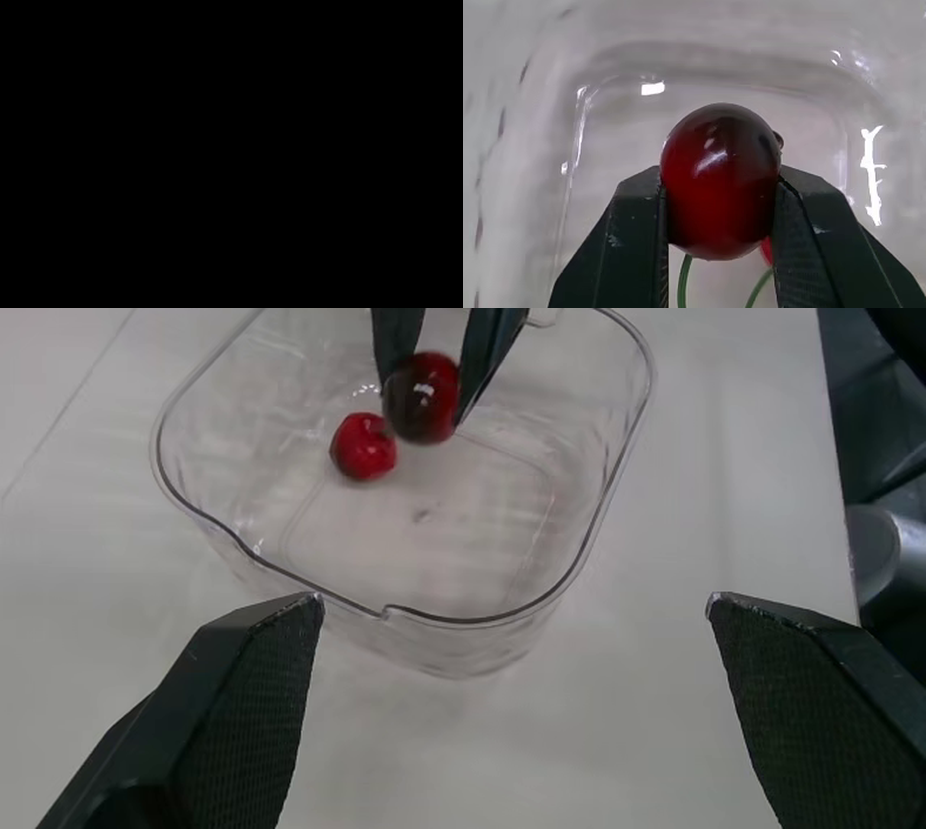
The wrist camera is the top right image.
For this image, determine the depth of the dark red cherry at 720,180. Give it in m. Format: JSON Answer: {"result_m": 0.083}
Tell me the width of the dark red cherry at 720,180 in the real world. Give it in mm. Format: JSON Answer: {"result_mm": 22}
